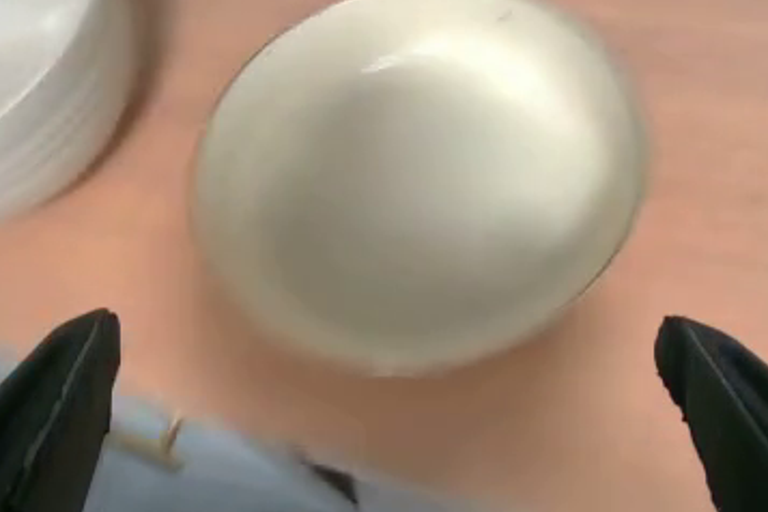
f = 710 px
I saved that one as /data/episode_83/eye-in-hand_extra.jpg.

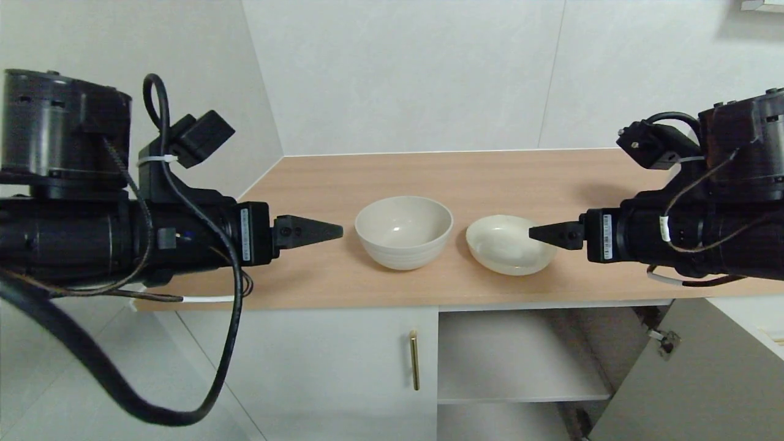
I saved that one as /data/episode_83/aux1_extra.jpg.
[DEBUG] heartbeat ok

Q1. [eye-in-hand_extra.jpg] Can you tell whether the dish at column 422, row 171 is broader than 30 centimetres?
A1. No.

